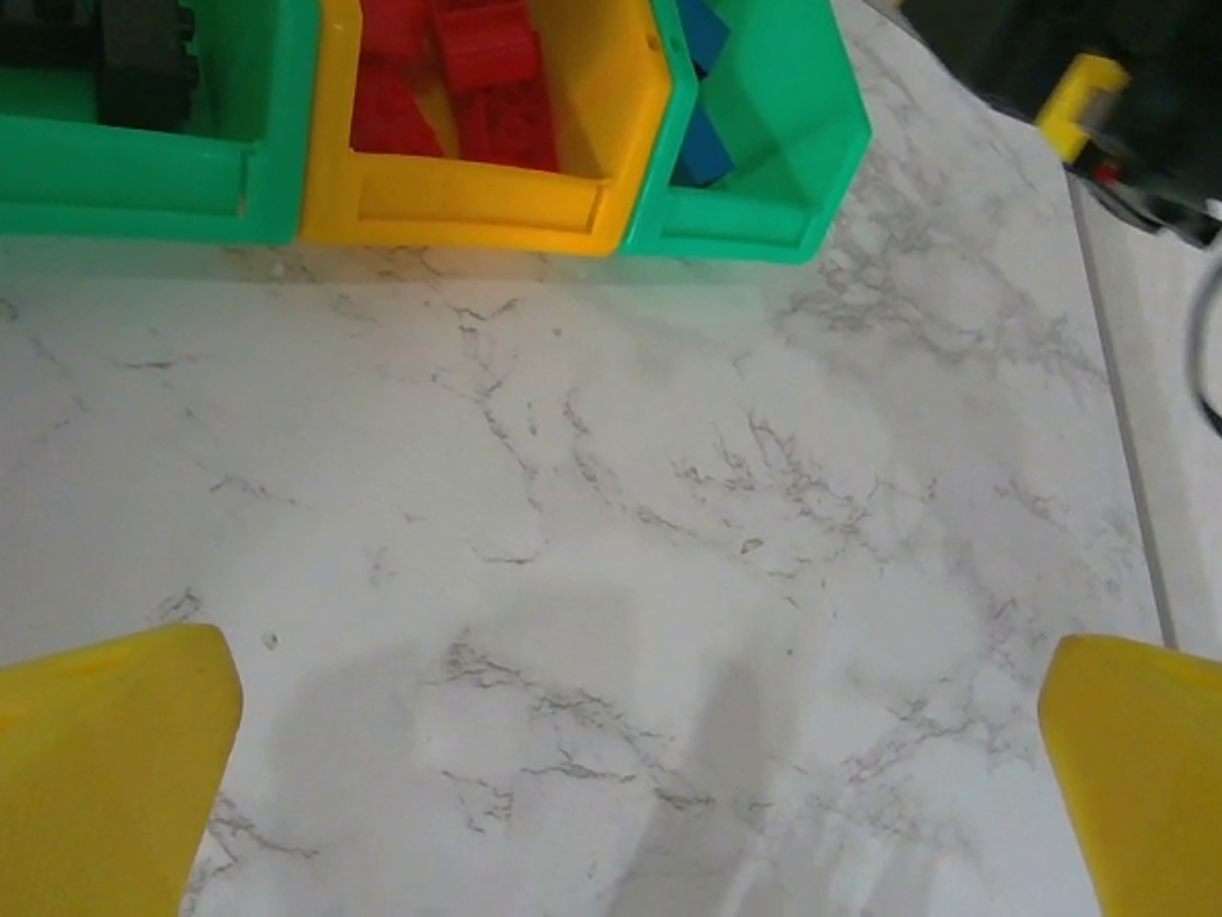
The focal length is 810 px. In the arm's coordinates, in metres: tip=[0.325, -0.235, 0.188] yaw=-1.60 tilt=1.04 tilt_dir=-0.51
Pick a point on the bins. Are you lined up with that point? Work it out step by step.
Bins: at (470, 220)
Going straight down, the gripper lands at: (258, 692)
Error right in the picture ≈ 0.033 m
Error up in the picture ≈ 0.150 m
Picture right, in the arm's axes = (cos(yaw), sin(yaw)) = (cos(-1.60), sin(-1.60)) = (-0.029, -1.000)
Picture up, in the arm's axes = (-sin(yaw), cos(yaw)) = (1.000, -0.029)
Move = error right × picture right + error up × picture up = 0.033 × (-0.029, -1.000) + 0.150 × (1.000, -0.029) = (0.149, -0.037) m
Goal = tip + move = (0.325, -0.235) + (0.149, -0.037) = (0.474, -0.272) m
Distance to move = √(0.149² + (-0.037)²) = 0.154 m
Lined up (within 0.02 m)? 0.154 ≥ 0.02, so no
